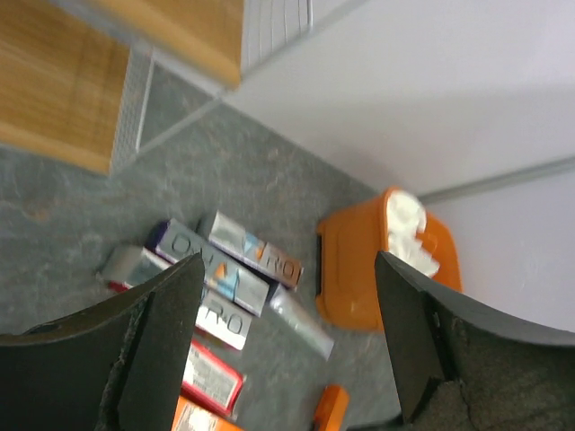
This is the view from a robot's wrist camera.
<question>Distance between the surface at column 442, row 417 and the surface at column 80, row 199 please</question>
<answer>0.430 metres or so.</answer>
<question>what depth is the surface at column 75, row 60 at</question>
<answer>It's roughly 0.420 metres from the lens.</answer>
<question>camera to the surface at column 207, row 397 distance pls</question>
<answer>The camera is 0.426 metres from the surface at column 207, row 397.</answer>
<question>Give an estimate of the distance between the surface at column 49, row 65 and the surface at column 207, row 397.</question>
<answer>Looks like 0.430 metres.</answer>
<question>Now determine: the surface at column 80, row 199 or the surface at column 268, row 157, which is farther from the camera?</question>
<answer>The more distant is the surface at column 268, row 157.</answer>
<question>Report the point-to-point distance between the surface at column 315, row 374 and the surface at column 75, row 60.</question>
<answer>I'd say 0.606 metres.</answer>
